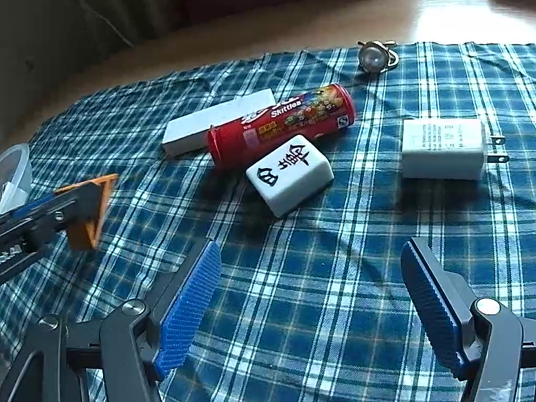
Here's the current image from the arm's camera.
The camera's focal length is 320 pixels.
Of the white box seen at (289, 175) and the plaid cloth seen at (312, 364), which is a longer way from the camera?
[A] the white box
[B] the plaid cloth
=> A
If you measured straight from the white box seen at (289, 175) to the plaid cloth seen at (312, 364) with a ruler, what would you get?
[A] 0.094 meters
[B] 0.481 meters
[C] 0.162 meters
[D] 0.279 meters
=> A
Looking at the white box seen at (289, 175), how wide is it?
[A] 0.020 meters
[B] 0.011 meters
[C] 0.073 meters
[D] 0.039 meters
=> D
